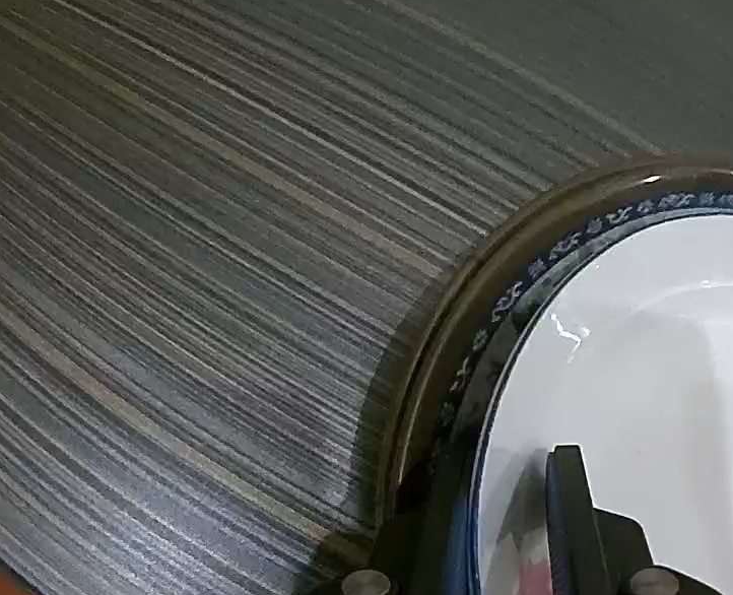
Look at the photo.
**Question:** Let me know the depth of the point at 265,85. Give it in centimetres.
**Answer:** Approx. 18.7 centimetres.

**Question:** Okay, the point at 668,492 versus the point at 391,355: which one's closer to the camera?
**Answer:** The point at 668,492.

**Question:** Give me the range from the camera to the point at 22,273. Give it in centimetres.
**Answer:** Approx. 16.6 centimetres.

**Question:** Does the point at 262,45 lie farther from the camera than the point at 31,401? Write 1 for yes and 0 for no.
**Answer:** 1

